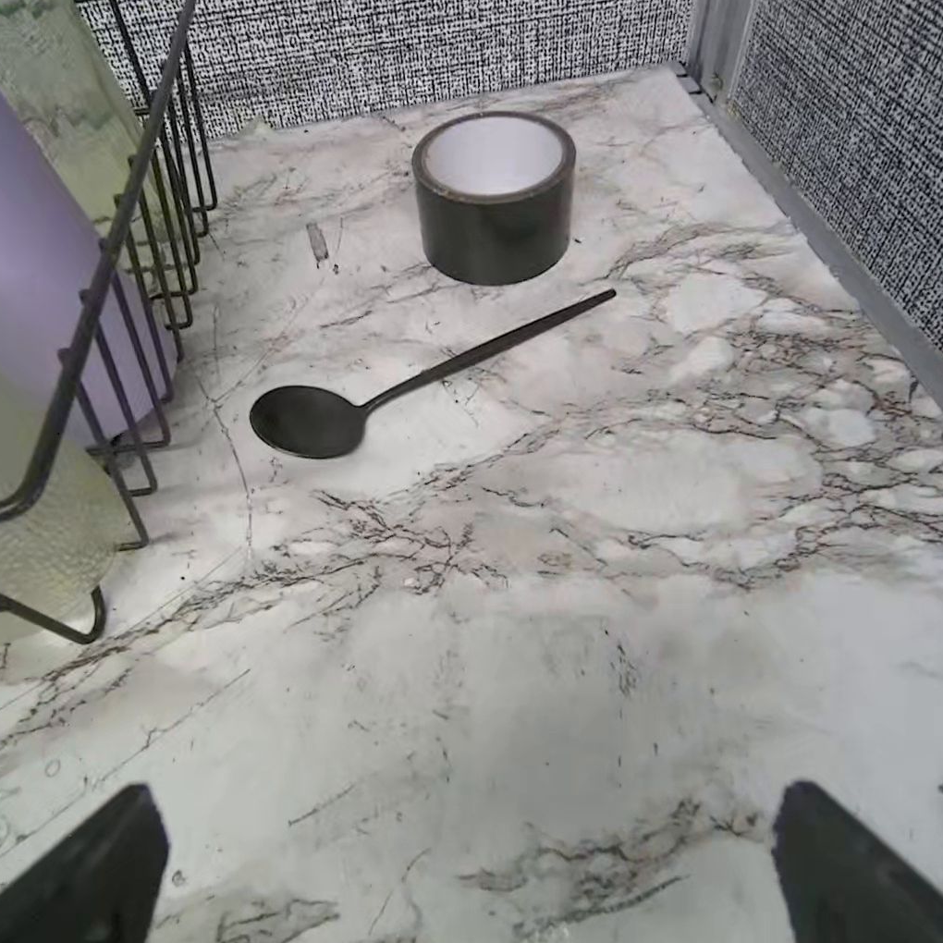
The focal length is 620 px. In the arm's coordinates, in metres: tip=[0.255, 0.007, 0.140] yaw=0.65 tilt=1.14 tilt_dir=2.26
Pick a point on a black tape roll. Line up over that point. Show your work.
Black tape roll: at (486, 243)
Going straight down, the gripper lands at: (498, 918)
Gap right in the image ≈ -0.001 m
Gap up in the image ≈ 0.287 m
Image right, in the arm's axes = (cos(yaw), sin(yaw)) = (cos(0.65), sin(0.65)) = (0.796, 0.605)
Image up, in the arm's axes = (-sin(yaw), cos(yaw)) = (-0.605, 0.796)
Move = gap right × image right + gap up × image up = -0.001 × (0.796, 0.605) + 0.287 × (-0.605, 0.796) = (-0.174, 0.228) m
New position = tip + move = (0.255, 0.007) + (-0.174, 0.228) = (0.081, 0.235) m
Distance to move = √((-0.174)² + 0.228²) = 0.287 m
Lined up already (within 0.02 m)? 0.287 ≥ 0.02, so no
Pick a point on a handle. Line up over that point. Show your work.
Handle: at (535, 327)
Going straight down, the gripper lands at: (498, 918)
Gap right in the image ≈ 0.025 m
Gap up in the image ≈ 0.249 m
Image right, in the arm's axes = (cos(yaw), sin(yaw)) = (cos(0.65), sin(0.65)) = (0.796, 0.605)
Image up, in the arm's axes = (-sin(yaw), cos(yaw)) = (-0.605, 0.796)
Move = gap right × image right + gap up × image up = 0.025 × (0.796, 0.605) + 0.249 × (-0.605, 0.796) = (-0.131, 0.213) m
New position = tip + move = (0.255, 0.007) + (-0.131, 0.213) = (0.124, 0.220) m
Distance to move = √((-0.131)² + 0.213²) = 0.250 m
Lined up already (within 0.02 m)? 0.250 ≥ 0.02, so no
